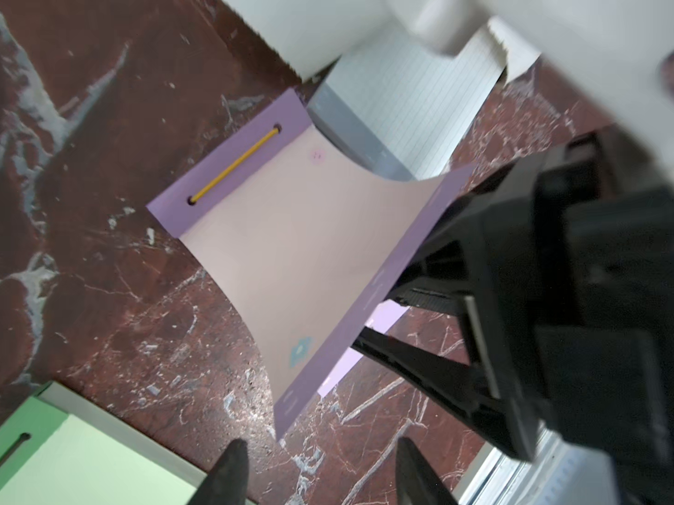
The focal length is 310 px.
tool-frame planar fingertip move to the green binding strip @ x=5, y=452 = left 14.4 centimetres, down 4.3 centimetres
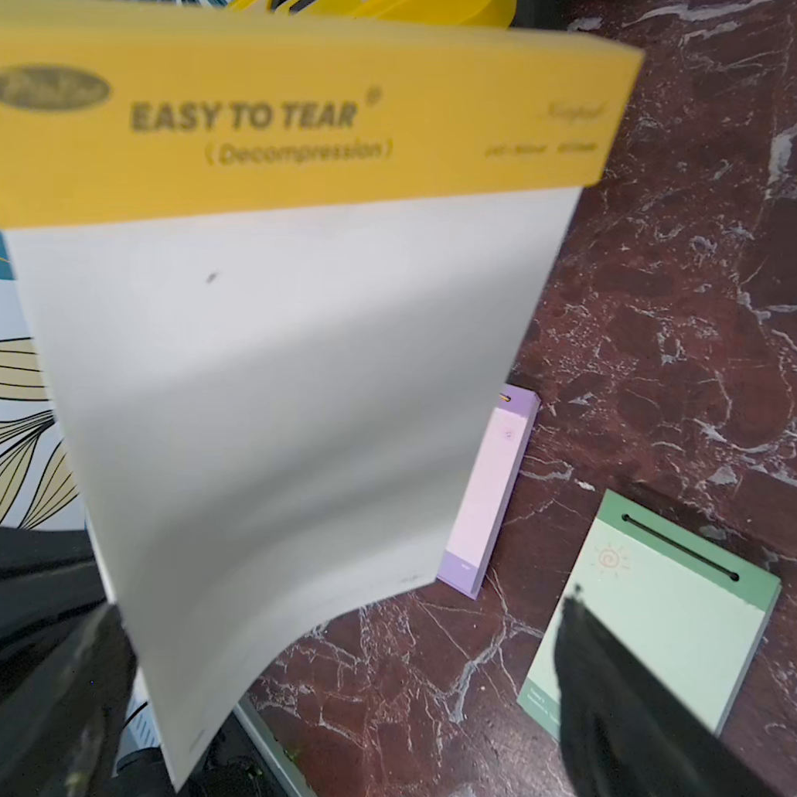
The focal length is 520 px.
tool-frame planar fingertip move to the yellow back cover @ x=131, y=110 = left 2.2 centimetres, up 8.3 centimetres
